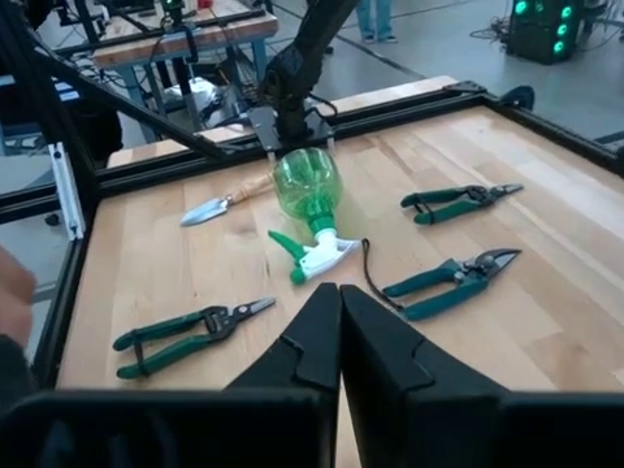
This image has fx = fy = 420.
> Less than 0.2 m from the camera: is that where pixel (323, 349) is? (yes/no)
yes
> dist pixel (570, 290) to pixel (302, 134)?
approximately 47.1 cm
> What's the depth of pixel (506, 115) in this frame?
approximately 75.0 cm
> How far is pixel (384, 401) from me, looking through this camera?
approximately 6.8 cm
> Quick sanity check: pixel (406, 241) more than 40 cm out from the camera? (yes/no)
yes
